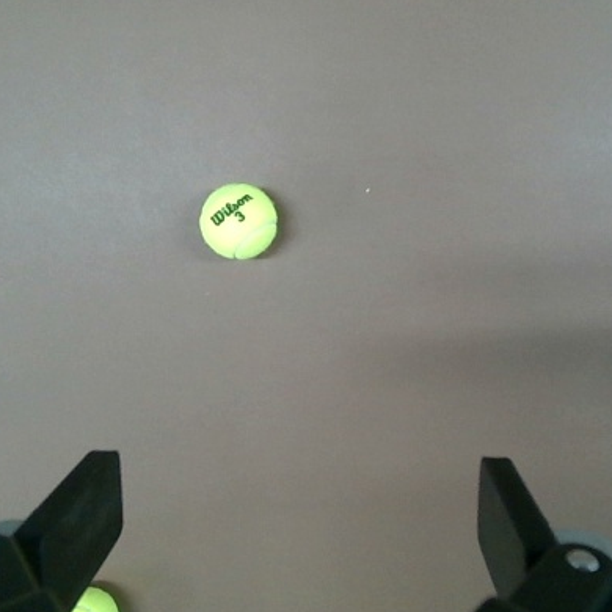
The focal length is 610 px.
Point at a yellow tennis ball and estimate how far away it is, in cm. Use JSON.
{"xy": [237, 222], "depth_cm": 52.6}
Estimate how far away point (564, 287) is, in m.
0.591
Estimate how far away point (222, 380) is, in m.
0.596
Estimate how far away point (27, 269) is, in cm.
58.9
